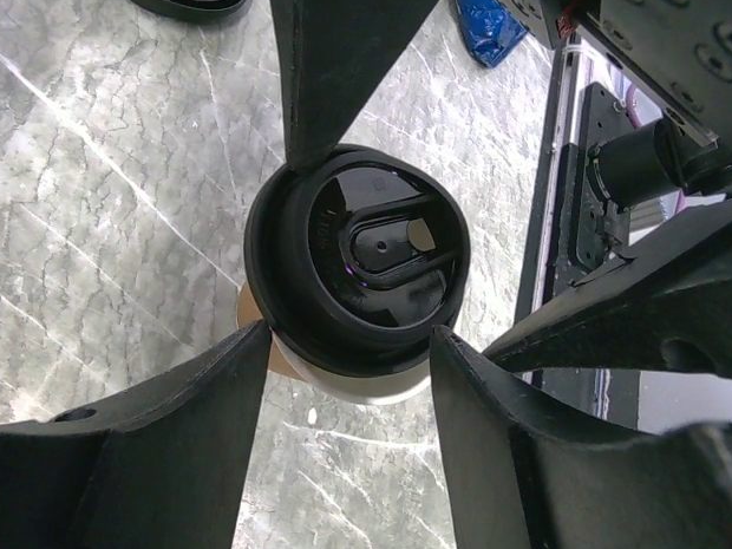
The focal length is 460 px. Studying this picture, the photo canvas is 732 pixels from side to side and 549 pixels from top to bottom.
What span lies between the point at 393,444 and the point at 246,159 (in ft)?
0.61

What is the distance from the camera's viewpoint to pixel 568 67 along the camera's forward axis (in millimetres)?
455

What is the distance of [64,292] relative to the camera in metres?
0.21

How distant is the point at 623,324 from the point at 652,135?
1.157 feet

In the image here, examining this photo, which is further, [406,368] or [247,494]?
[247,494]

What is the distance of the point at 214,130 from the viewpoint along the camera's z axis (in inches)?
10.16

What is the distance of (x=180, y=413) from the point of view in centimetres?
8.1

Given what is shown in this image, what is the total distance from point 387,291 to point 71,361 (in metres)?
0.15

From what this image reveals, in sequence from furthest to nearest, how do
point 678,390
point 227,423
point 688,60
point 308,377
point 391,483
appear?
point 678,390 > point 391,483 > point 308,377 > point 227,423 > point 688,60

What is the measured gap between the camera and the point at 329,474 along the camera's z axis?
9.88 inches

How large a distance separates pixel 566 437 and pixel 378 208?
110 millimetres

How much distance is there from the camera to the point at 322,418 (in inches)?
10.04

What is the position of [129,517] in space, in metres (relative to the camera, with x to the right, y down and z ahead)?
(-0.034, 0.035, 0.066)

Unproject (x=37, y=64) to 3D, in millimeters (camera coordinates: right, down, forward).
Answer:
(-157, -101, 220)

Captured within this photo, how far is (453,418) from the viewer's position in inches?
4.38

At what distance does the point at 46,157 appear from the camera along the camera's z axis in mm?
214

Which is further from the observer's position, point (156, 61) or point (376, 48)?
point (156, 61)
